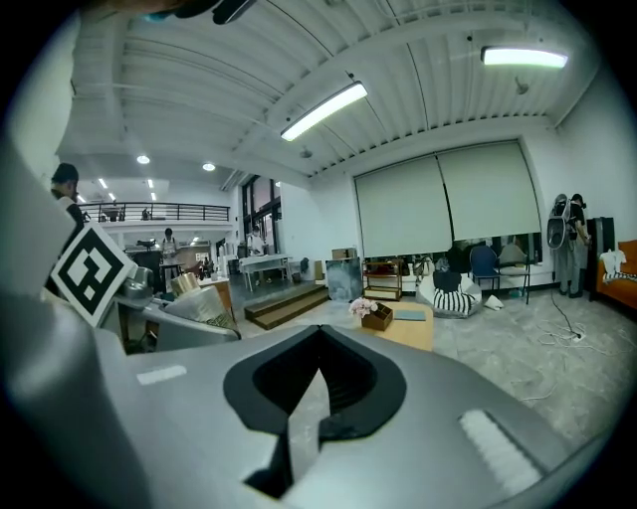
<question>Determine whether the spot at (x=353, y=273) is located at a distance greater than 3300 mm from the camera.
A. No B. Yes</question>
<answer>A. No</answer>
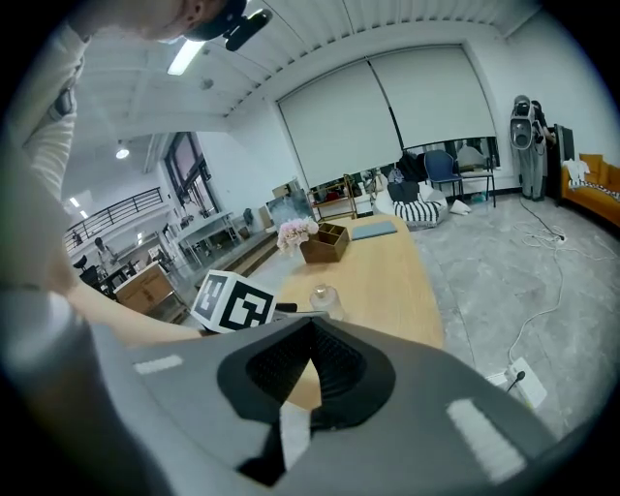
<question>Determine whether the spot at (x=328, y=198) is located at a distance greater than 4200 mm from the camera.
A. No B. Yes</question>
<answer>A. No</answer>
